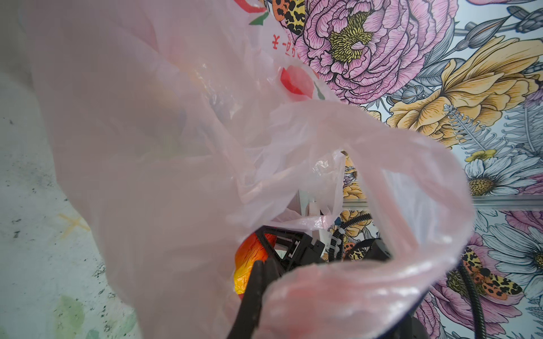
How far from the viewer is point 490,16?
0.38 m

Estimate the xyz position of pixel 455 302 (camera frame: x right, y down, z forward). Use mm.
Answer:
(663, 453, 666)

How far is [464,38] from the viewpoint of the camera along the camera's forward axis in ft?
1.33

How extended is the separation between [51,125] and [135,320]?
241 millimetres

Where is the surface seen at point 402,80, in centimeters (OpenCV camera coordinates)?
(35.3, -20.4, 49.1)

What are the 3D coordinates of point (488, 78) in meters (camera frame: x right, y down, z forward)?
(0.534, -0.194, 0.457)

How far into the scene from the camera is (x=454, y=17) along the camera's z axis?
38.4 centimetres

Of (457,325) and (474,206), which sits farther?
(474,206)

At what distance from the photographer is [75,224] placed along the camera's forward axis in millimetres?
204

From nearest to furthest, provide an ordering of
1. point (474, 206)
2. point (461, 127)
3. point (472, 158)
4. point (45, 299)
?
point (45, 299) < point (461, 127) < point (472, 158) < point (474, 206)

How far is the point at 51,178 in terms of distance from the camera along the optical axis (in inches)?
7.48

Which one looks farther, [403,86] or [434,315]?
[434,315]

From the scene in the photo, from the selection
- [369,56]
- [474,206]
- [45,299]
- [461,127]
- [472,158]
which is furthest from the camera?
[474,206]

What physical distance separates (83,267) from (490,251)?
45.88 inches

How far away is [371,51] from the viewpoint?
451 millimetres

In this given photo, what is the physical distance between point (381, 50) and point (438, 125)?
1.014 ft

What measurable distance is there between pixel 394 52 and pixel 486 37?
0.554ft

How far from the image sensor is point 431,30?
405 mm

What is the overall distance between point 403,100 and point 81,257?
0.72 m

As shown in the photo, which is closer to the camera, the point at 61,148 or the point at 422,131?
the point at 61,148

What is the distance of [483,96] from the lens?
489 millimetres

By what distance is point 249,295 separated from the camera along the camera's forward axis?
70 mm
